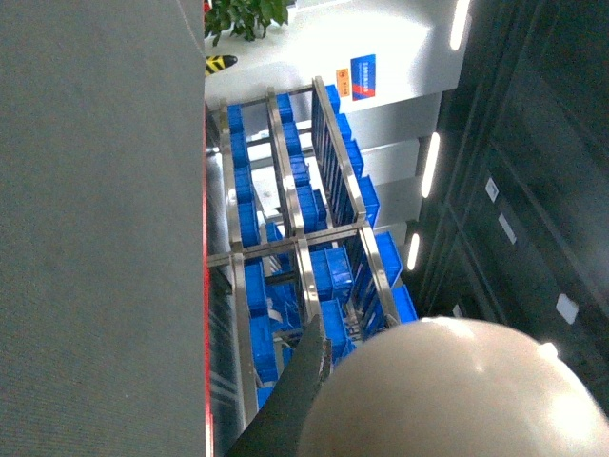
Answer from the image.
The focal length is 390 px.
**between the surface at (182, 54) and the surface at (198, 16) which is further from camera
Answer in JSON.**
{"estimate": "surface at (198, 16)"}

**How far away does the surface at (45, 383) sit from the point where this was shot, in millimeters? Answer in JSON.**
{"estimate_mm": 277}

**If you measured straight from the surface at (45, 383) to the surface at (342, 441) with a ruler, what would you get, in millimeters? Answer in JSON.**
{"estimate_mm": 298}

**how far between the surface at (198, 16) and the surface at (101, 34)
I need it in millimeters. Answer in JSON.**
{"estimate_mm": 832}

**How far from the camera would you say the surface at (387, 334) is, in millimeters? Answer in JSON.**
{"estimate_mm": 84}

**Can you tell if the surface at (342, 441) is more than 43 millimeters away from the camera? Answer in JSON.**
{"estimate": true}

